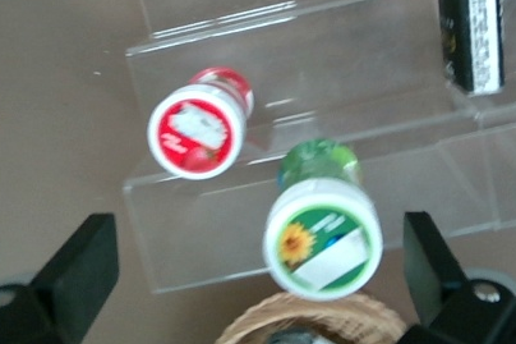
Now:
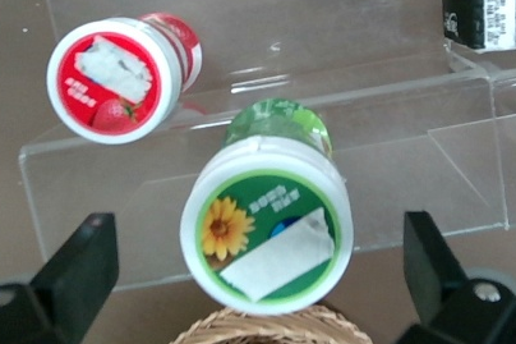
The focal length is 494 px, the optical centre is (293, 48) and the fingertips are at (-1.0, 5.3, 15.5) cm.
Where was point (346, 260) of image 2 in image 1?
[377, 260]
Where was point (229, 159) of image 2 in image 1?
[295, 197]
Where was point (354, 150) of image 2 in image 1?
[377, 172]
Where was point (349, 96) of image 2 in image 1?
[372, 133]
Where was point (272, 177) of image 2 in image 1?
[325, 209]
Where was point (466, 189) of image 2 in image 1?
[466, 198]
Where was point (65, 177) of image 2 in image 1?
[160, 202]
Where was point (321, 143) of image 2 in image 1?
[353, 175]
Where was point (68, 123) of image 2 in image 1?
[167, 166]
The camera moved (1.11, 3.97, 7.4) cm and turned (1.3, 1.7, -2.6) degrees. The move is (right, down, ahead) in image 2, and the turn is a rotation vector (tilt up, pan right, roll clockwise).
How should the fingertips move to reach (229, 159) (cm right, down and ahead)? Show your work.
In image 1: (295, 197)
Lens distortion: small
With the camera's turn undone = (295, 197) rotated by (-1.3, -1.7, 2.6) degrees = (273, 209)
Shift in y = 209 - 159 = 50 px
Pixels from centre = 209 - 48 = 161 px
Depth = (focal length * move down - pixels from centre * move ahead) / shift = (494 * 3.97 - 161 * 7.4) / 50 = (1961.18 - 1191.4) / 50 = 769.78 / 50 = 15.4 cm
Right of the camera = (x - centre x) * depth / focal length = (229 - 293) * 15.4 / 494 = -2.0 cm
Down from the camera = (y - centre y) * depth / focal length = (159 - 48) * 15.4 / 494 = 3.5 cm
Offset = (right, down, depth) - fingertips = (-2.0, 3.5, 15.4) - (-1.0, 5.3, 15.5) = (-1.0, -1.8, -0.1) cm
Would closing now pinch that exact spot? no
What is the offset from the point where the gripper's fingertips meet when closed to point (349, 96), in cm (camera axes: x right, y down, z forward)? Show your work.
In image 1: (372, 133)
Lens distortion: small
With the camera's turn undone = (372, 133) rotated by (-1.3, -1.7, 2.6) degrees = (353, 147)
Shift in y = 147 - 96 = 51 px
Pixels from centre = 147 - 48 = 99 px
Depth = (focal length * move down - pixels from centre * move ahead) / shift = (494 * 3.97 - 99 * 7.4) / 51 = (1961.18 - 732.6) / 51 = 1228.58 / 51 = 24.1 cm
Right of the camera = (x - centre x) * depth / focal length = (349 - 293) * 24.1 / 494 = 2.7 cm
Down from the camera = (y - centre y) * depth / focal length = (96 - 48) * 24.1 / 494 = 2.3 cm
Offset = (right, down, depth) - fingertips = (2.7, 2.3, 24.1) - (-1.0, 5.3, 15.5) = (3.7, -3.0, 8.6) cm
Would closing now pinch that exact spot? no
